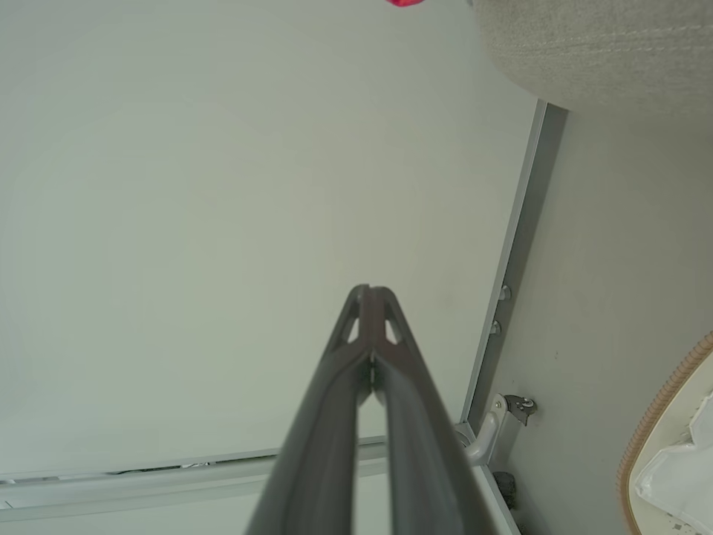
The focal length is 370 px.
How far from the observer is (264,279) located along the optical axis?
0.66m

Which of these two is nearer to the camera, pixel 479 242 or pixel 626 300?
pixel 626 300

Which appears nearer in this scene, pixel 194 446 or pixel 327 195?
pixel 327 195

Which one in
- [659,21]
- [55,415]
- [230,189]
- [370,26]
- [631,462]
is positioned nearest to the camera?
[659,21]

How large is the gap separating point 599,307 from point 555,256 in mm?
127

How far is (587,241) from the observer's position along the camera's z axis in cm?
60.6

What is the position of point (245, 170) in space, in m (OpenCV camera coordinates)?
(-0.175, -0.153, 0.572)

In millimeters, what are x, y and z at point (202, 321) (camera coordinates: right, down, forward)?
(-290, 103, 681)

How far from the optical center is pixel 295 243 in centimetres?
63.9

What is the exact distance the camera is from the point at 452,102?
0.55 metres

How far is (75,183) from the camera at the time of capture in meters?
0.54

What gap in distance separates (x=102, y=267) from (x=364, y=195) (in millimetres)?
456

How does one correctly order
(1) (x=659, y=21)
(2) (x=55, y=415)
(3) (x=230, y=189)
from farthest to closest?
(2) (x=55, y=415) → (3) (x=230, y=189) → (1) (x=659, y=21)

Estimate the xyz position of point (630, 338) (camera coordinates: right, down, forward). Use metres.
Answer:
(0.418, 0.109, 0.537)

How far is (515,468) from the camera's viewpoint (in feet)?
2.69

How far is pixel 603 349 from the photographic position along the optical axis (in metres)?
0.58

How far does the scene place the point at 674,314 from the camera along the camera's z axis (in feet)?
1.55

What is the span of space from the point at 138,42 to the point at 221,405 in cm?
67.1

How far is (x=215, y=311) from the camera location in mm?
678

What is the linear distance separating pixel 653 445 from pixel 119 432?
91.8cm

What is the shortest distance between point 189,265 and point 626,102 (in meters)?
0.63

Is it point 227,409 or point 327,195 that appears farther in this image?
point 227,409

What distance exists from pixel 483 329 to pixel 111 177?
75.2cm
